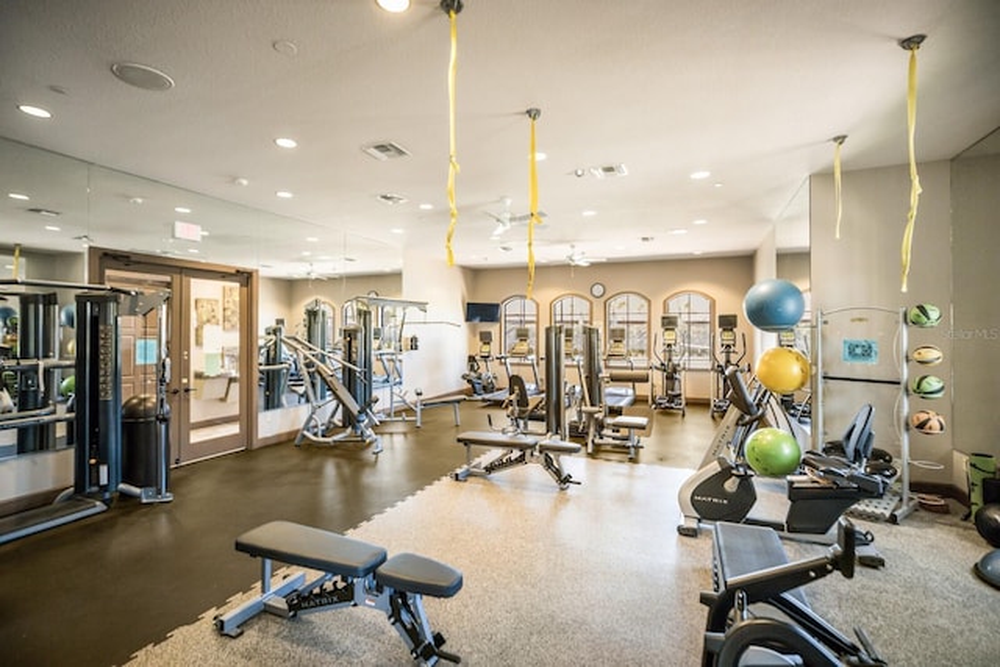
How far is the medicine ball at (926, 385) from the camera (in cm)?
358.2
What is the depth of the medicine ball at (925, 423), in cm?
350.2
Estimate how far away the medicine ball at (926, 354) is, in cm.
353.9
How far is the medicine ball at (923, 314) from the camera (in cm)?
351.6
